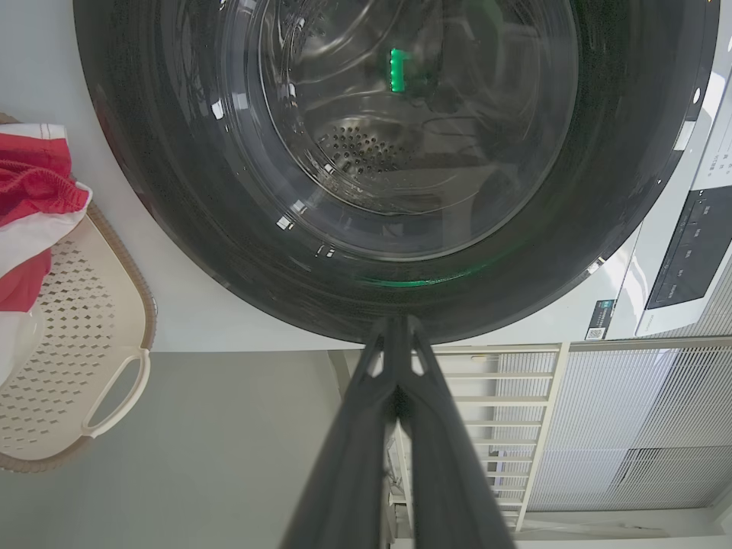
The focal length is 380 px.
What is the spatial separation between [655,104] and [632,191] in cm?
6.7

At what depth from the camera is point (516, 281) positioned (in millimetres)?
349

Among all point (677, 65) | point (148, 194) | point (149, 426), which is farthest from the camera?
point (149, 426)

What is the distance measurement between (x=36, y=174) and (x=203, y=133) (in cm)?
13.7

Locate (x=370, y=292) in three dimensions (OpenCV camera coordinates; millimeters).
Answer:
(5, 18, 385)

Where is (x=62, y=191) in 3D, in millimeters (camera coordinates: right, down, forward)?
(-251, -69, 317)

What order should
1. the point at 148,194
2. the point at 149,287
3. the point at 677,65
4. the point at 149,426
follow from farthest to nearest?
the point at 149,426 → the point at 149,287 → the point at 148,194 → the point at 677,65

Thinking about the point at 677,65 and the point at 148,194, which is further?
the point at 148,194

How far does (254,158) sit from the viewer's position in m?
0.35

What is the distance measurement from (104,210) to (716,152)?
0.61 meters

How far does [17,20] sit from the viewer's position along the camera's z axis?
0.31 meters

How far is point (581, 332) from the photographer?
17.14 inches

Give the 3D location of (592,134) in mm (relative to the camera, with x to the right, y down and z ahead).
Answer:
(183, -113, 279)

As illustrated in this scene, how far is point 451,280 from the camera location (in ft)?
1.20

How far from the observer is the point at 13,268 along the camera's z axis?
1.051 ft

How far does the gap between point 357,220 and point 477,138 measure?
0.470 ft

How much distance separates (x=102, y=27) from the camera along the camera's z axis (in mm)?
269

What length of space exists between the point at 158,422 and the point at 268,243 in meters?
0.48

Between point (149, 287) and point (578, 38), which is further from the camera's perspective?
point (149, 287)

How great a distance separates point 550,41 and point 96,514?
0.77 m

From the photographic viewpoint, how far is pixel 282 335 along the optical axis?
490 millimetres

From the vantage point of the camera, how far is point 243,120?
33.6 centimetres

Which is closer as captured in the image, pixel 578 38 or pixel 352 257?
pixel 578 38
